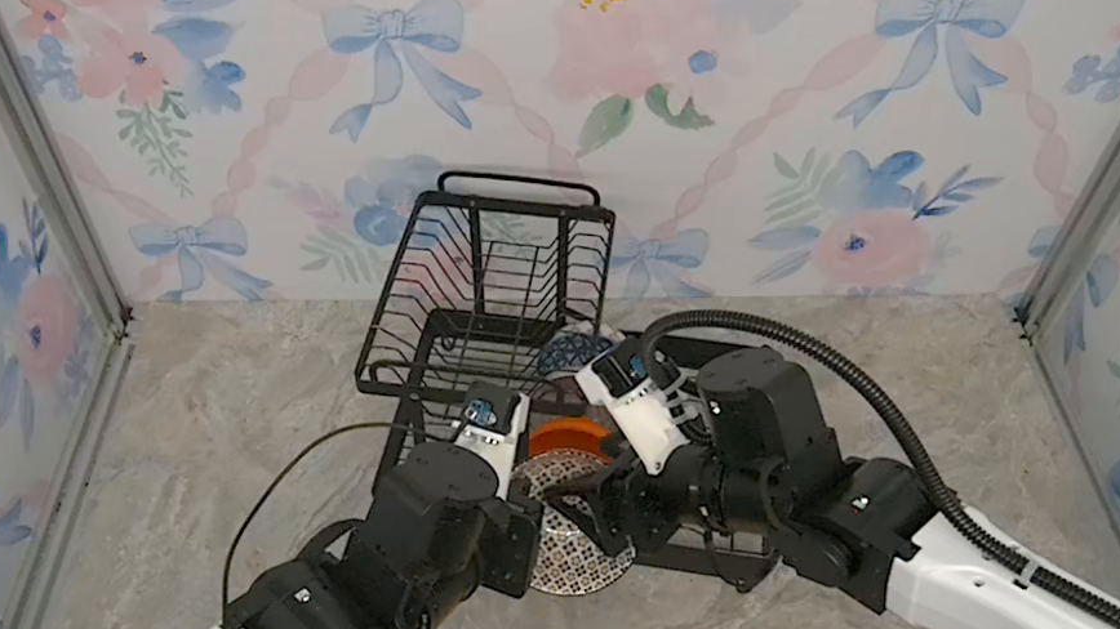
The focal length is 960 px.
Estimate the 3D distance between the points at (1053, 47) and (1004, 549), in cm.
71.5
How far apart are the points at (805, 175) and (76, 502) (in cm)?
91.0
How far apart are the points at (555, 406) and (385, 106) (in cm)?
43.8
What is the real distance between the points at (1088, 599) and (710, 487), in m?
0.231
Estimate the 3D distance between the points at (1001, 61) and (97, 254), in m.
1.051
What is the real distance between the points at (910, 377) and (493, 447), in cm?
71.3
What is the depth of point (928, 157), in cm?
110.4
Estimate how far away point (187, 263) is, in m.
1.213
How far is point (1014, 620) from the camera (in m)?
0.500
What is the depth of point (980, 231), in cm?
118.0
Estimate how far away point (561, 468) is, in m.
0.759
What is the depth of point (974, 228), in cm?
117.9
